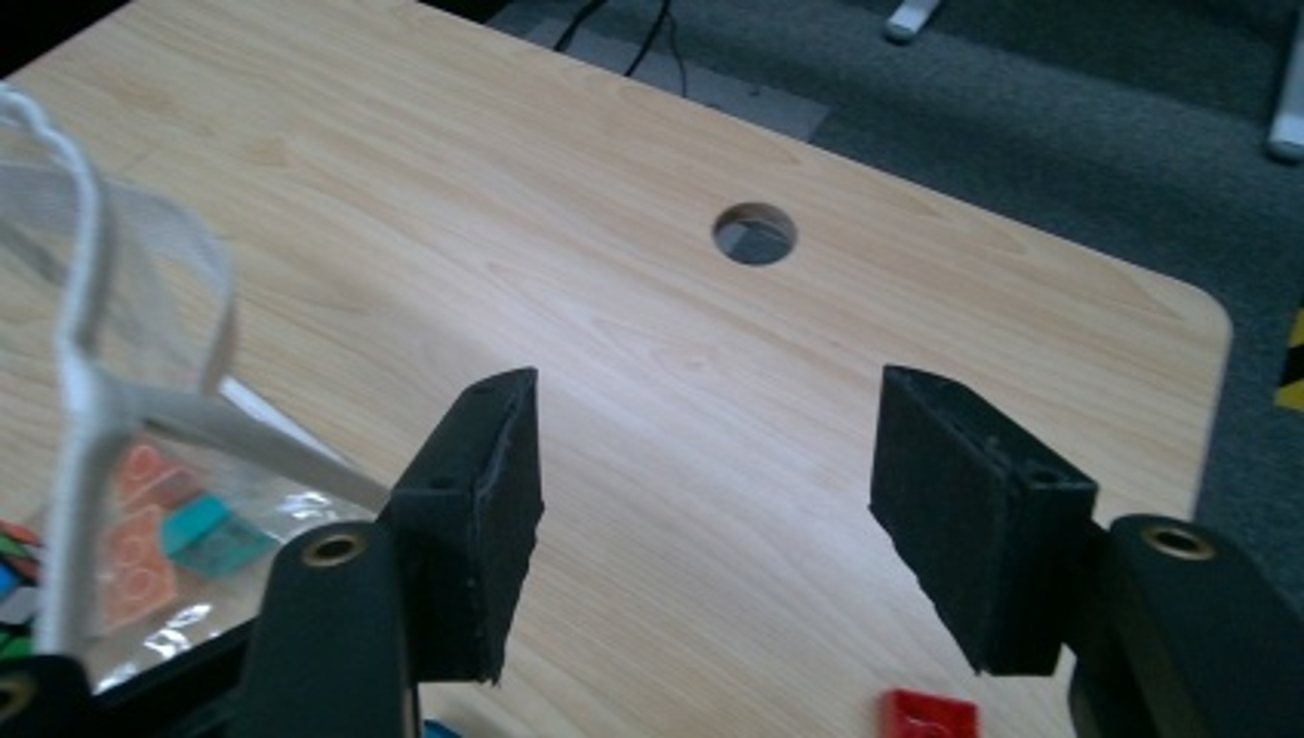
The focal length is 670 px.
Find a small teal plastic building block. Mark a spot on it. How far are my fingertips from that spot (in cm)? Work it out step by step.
Where the fingertips would meet: at (703, 421), depth ≈ 11.2 cm
Small teal plastic building block: at (213, 542), depth ≈ 28.9 cm
Ahead = object depth - fingertip depth = 28.9 - 11.2 = 17.7 cm
Right of the fingertips ≈ -19.9 cm
Down from the fingertips ≈ 6.6 cm
Total distance = sqrt(ahead^2 + right^2 + down^2) = sqrt(17.7^2 + (-19.9)^2 + 6.6^2) = 27.4 cm
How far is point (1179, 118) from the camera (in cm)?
134.1
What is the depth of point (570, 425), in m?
0.335
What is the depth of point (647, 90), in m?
0.461
